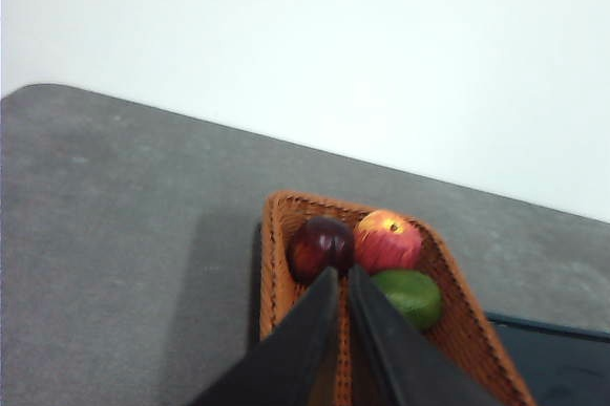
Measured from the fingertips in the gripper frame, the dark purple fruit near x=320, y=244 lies 2 cm to the left, 15 cm down and 27 cm forward.
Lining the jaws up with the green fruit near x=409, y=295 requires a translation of 6 cm to the right and 18 cm down.
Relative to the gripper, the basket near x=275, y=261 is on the left.
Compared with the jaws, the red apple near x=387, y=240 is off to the right.
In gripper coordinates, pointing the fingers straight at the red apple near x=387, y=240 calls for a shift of 4 cm to the right and 15 cm down.
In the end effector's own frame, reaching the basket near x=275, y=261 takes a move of 6 cm to the left, 14 cm down and 23 cm forward.
